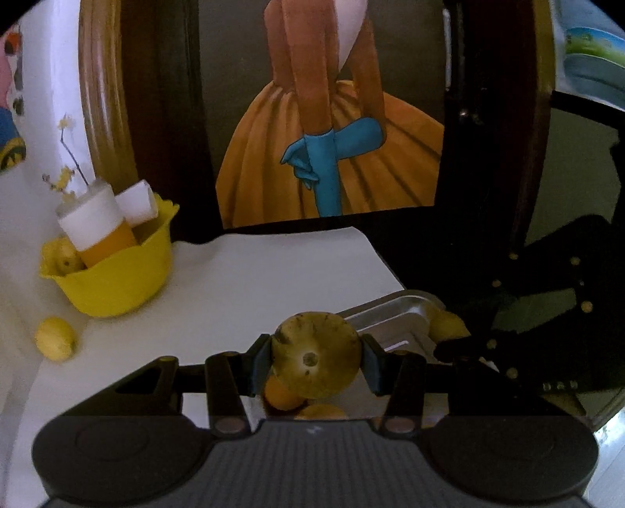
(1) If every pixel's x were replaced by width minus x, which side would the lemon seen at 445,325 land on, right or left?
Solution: left
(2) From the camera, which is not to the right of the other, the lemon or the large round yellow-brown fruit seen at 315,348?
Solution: the large round yellow-brown fruit
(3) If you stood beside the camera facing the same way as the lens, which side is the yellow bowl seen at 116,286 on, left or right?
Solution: left
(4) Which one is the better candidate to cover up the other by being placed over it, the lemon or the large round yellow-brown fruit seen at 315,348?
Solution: the large round yellow-brown fruit
